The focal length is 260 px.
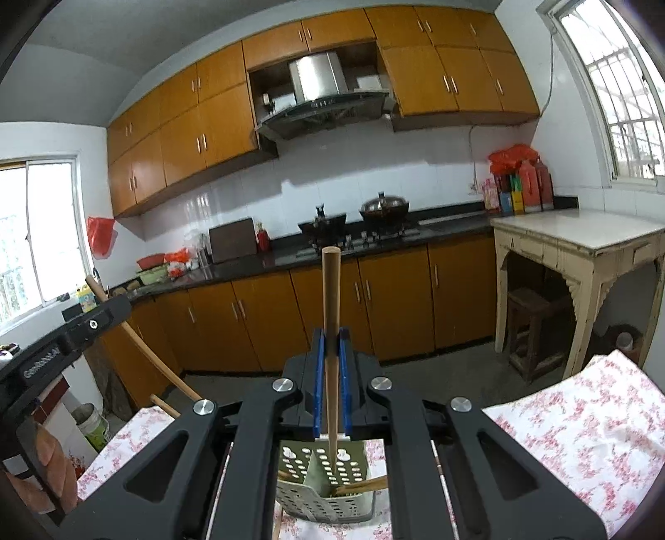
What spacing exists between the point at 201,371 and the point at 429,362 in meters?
1.707

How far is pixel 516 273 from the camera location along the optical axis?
1.198 metres

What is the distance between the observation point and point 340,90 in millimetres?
1353

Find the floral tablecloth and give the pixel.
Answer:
(561, 436)

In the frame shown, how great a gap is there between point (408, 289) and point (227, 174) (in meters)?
1.608

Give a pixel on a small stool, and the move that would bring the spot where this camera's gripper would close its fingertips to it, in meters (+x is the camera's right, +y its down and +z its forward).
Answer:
[532,332], offset (0.919, 0.252, 0.758)

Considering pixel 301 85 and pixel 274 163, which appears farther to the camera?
pixel 274 163

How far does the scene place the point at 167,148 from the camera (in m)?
1.502

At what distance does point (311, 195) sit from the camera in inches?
72.92

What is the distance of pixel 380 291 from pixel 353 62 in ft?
5.550

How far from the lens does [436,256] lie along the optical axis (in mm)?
1295

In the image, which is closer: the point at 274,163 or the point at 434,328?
the point at 434,328

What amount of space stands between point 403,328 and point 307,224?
2.756 feet

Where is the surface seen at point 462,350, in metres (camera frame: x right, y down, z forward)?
(0.831, 0.514, 1.429)

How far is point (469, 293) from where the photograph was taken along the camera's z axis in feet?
4.347

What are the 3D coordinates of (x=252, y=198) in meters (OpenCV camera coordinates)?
(-0.632, -0.569, 1.915)

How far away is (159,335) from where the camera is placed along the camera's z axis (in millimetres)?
1582

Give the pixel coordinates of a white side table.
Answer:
[582,245]

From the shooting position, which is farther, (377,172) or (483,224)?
(377,172)

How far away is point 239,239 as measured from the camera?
1943 mm
